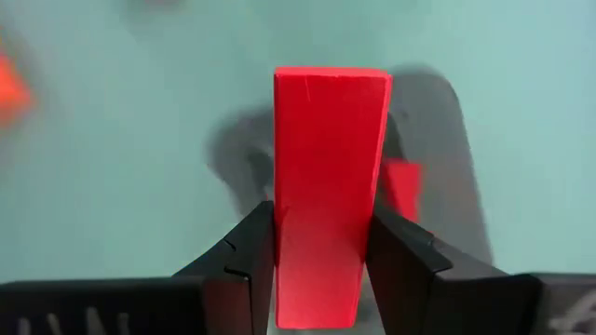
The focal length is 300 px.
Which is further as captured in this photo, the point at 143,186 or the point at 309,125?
the point at 143,186

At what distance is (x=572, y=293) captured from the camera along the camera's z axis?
0.04m

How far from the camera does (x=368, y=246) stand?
94 mm

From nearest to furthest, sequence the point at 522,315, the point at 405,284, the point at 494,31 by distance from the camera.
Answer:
the point at 522,315, the point at 405,284, the point at 494,31

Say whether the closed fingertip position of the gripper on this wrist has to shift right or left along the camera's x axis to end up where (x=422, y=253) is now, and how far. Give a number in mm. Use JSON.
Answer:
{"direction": "right", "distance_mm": 18}

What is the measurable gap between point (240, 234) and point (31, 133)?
26.8cm

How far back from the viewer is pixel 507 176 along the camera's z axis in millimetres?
243

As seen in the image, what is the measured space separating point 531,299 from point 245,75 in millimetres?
232

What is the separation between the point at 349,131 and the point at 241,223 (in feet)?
0.13

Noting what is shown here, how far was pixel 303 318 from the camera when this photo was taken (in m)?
0.10

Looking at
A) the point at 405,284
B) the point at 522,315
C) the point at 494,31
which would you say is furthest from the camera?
the point at 494,31

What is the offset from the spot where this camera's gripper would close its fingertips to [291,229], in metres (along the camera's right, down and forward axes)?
(-0.012, 0.000, -0.018)

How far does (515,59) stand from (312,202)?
9.57 inches

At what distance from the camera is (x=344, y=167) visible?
83 mm

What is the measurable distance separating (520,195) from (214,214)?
0.818 ft

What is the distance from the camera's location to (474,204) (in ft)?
0.81

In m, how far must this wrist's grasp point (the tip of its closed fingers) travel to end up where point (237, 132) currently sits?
0.15

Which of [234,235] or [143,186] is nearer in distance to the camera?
[234,235]

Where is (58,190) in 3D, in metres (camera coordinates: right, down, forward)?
(-0.198, 0.019, 0.251)

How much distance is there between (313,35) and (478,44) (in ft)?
0.42

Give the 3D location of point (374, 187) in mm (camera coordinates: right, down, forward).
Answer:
(22, 6, 87)

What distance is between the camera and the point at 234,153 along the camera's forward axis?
246 mm

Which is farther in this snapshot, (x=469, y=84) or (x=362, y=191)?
(x=469, y=84)

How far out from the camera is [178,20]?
0.24 m

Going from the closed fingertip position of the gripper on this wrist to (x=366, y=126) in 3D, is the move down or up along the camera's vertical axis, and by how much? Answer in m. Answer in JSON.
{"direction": "up", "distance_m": 0.029}

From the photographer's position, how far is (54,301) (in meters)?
0.03

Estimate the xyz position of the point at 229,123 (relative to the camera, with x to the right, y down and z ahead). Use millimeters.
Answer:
(-53, -35, 244)
